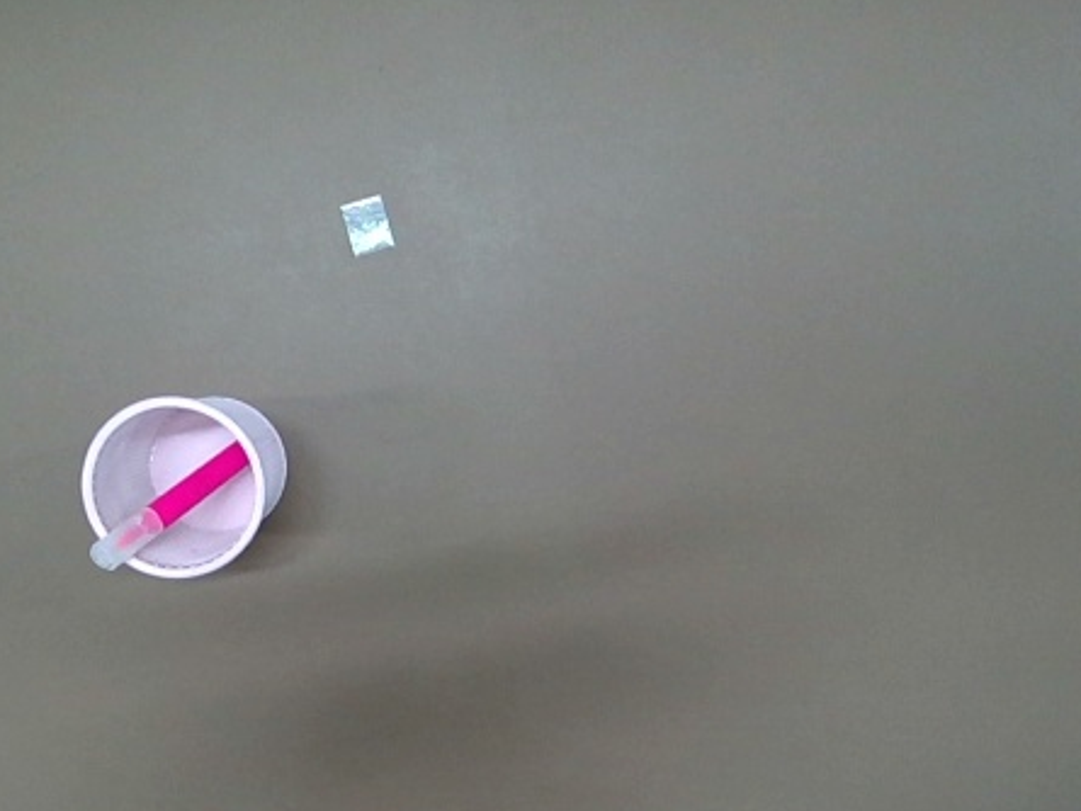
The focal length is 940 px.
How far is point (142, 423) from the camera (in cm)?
48.8
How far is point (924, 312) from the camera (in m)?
0.553
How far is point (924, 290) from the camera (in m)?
0.551
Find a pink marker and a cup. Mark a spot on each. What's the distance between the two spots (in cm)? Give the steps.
Pink marker: at (127, 540), depth ≈ 46.1 cm
Cup: at (137, 438), depth ≈ 50.4 cm
Gap in the image plane ≈ 5.4 cm
Depth gap = 50.4 − 46.1 = 4.3 cm
Straight-line distance = √(gap in the image plane² + depth gap²) = √(5.4² + 4.3²) = 6.9 cm
